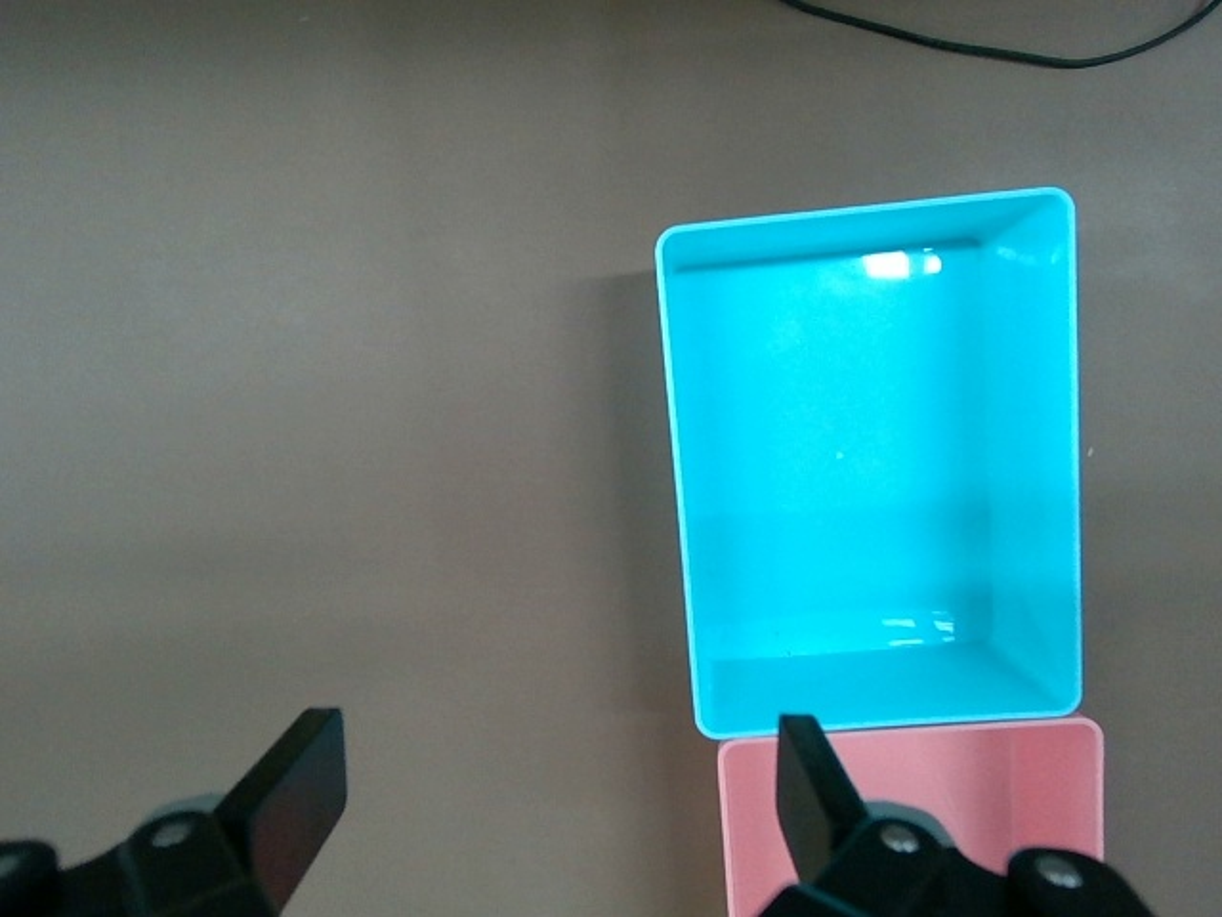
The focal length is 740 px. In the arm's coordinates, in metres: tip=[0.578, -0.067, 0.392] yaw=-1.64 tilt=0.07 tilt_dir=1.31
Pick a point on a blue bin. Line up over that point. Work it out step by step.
Blue bin: at (871, 362)
Spot straight below the gripper: (633, 487)
Gap right in the picture ≈ 0.174 m
Gap up in the picture ≈ 0.091 m
Picture right, in the arm's axes = (cos(yaw), sin(yaw)) = (cos(-1.64), sin(-1.64)) = (-0.069, -0.998)
Picture up, in the arm's axes = (-sin(yaw), cos(yaw)) = (0.998, -0.069)
Move = gap right · picture right + gap up · picture up = 0.174 · (-0.069, -0.998) + 0.091 · (0.998, -0.069) = (0.079, -0.180) m
Target = tip + move = (0.578, -0.067) + (0.079, -0.180) = (0.657, -0.247) m
Distance to move = √(0.079² + (-0.180)²) = 0.197 m
Lined up already (within 0.02 m)? 0.197 ≥ 0.02, so no
